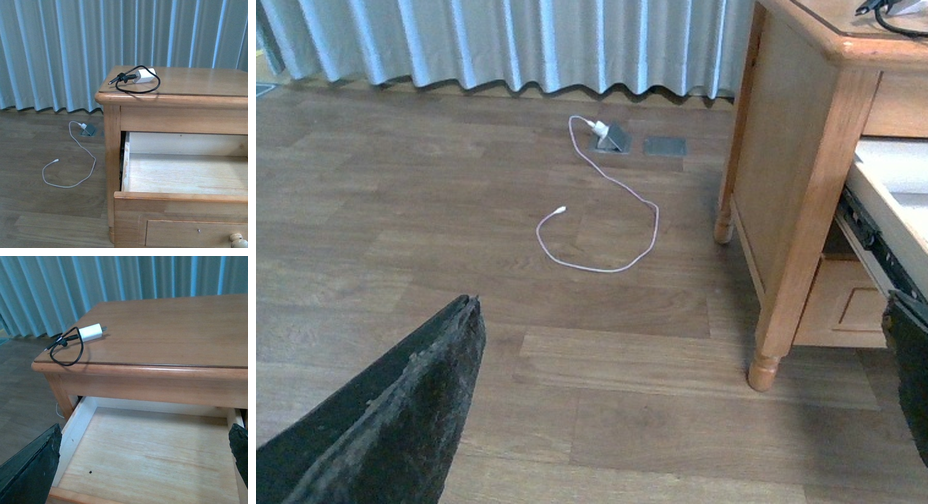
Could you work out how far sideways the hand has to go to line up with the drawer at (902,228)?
22.2cm to the right.
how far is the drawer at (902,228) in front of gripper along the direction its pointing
Approximately 26.9cm.
